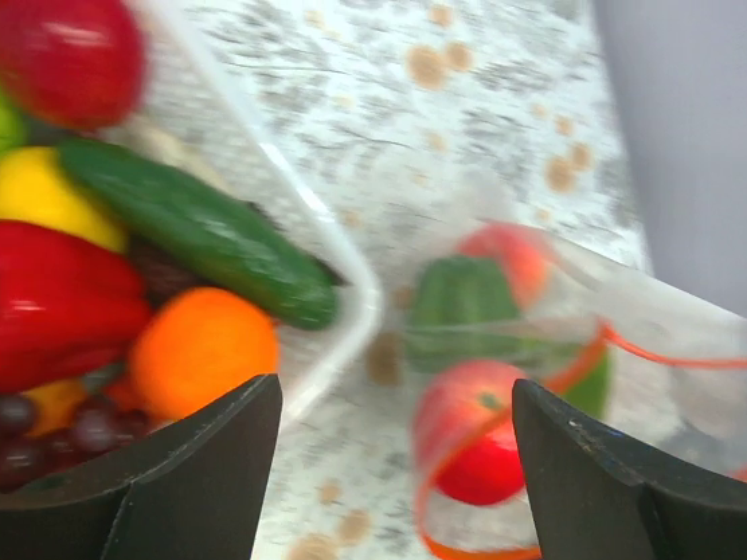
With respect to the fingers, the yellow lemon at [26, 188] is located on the left.
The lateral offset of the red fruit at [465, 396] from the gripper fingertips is 1.4 in to the right.
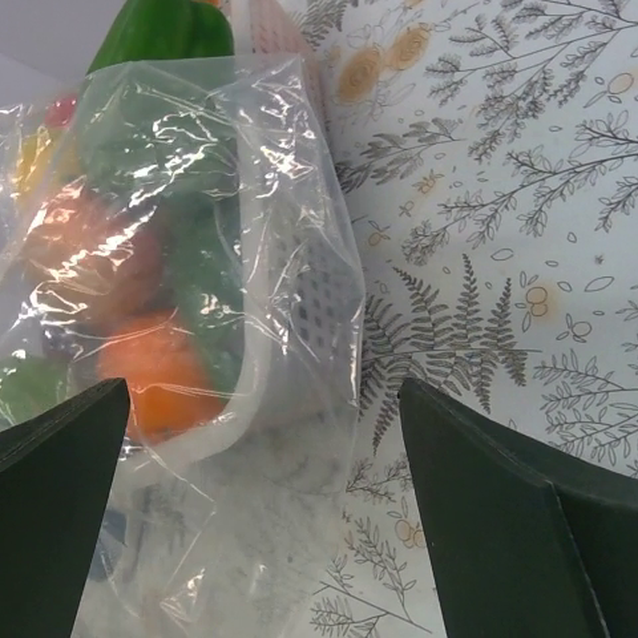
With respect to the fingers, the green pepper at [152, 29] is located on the left.
